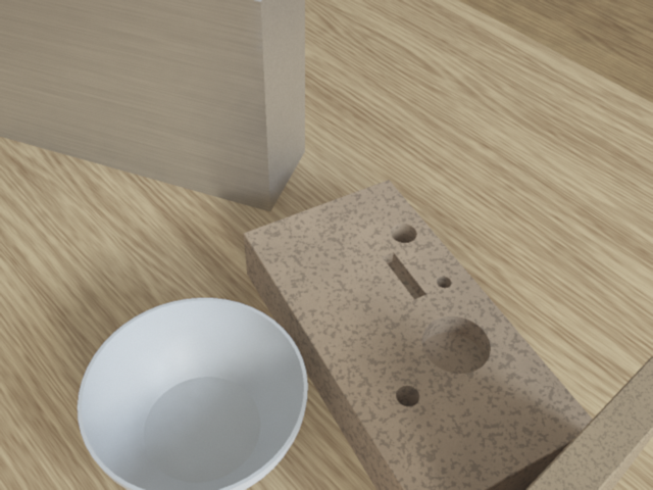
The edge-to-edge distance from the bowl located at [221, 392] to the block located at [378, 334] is 1.1 cm.
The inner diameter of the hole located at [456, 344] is 4.0 cm.
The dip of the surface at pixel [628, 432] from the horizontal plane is 0°.
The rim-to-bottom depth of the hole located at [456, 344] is 1.7 cm.
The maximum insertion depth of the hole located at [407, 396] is 1.8 cm.
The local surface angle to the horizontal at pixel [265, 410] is 44°.
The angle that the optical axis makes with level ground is 49°.
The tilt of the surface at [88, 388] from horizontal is 78°.
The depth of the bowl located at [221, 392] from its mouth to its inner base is 4.4 cm.
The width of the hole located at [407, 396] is 1.3 cm.
